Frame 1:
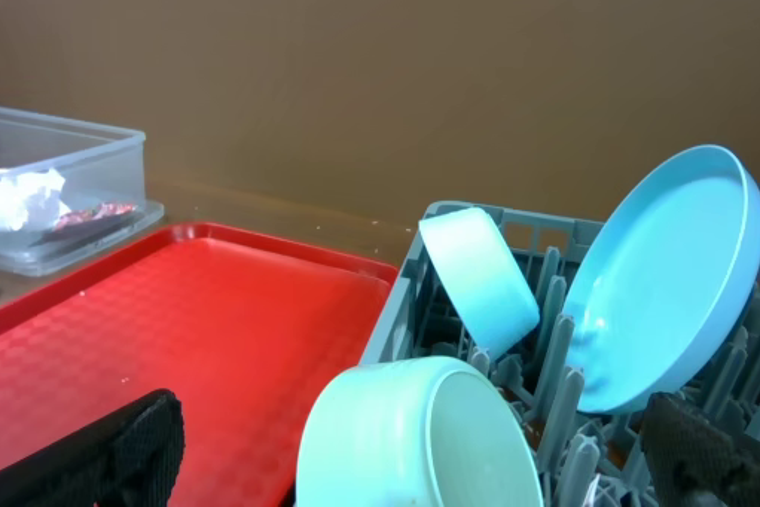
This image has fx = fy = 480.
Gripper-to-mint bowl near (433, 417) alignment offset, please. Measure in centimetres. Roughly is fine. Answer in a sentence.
Adjust 1 centimetre right and 6 centimetres down.

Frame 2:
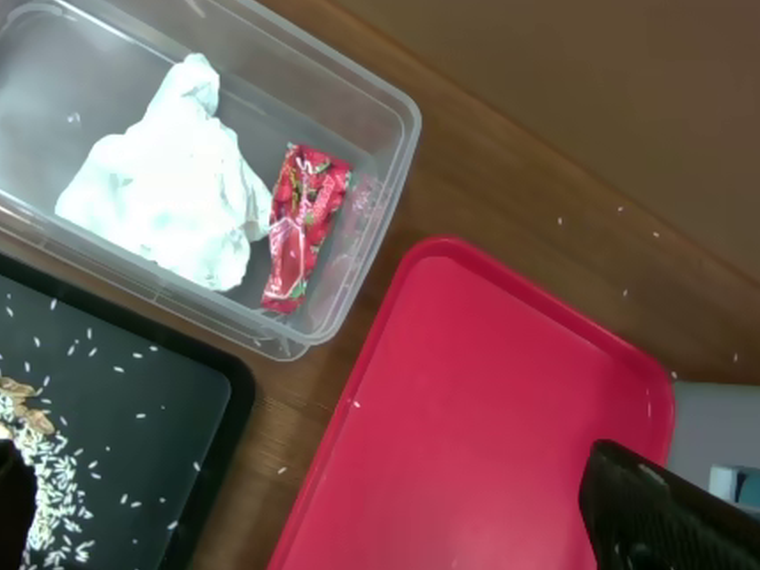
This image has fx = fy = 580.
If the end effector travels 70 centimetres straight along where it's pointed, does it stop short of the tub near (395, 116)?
Nope

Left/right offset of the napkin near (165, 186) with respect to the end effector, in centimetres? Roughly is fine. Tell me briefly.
10 centimetres left to line up with the napkin near (165, 186).

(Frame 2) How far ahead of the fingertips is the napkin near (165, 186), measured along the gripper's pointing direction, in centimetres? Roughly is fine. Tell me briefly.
31 centimetres or so.

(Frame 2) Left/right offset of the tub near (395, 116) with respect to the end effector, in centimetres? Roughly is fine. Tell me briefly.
Should be 6 centimetres right.

